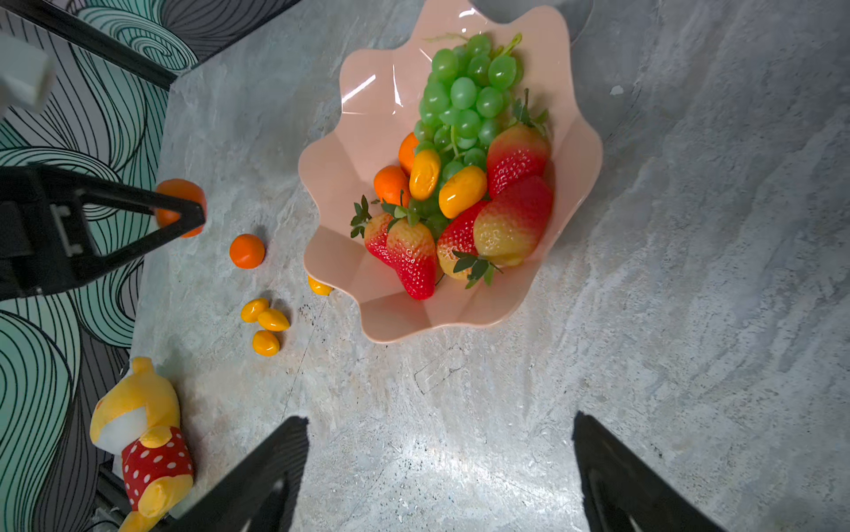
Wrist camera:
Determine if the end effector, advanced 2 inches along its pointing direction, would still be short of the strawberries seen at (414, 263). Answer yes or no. Yes
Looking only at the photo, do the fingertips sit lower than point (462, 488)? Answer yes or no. No.
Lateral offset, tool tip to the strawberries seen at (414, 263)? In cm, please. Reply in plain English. Centering the tool tip on the strawberries seen at (414, 263) calls for a sideways translation of 1.4 centimeters to the left.
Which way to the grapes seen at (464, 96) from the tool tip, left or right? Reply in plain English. In the photo, the grapes seen at (464, 96) is found to the right of the gripper.
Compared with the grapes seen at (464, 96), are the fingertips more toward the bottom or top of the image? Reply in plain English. The fingertips are nearer the bottom of the image than the grapes seen at (464, 96).
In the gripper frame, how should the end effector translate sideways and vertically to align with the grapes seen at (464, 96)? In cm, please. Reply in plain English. The sideways and vertical offset from the gripper's axis to the grapes seen at (464, 96) is 2.1 centimeters to the right and 9.0 centimeters up.
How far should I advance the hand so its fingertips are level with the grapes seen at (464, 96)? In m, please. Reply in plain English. The approach depth from the fingertips to the grapes seen at (464, 96) is about 0.162 meters.
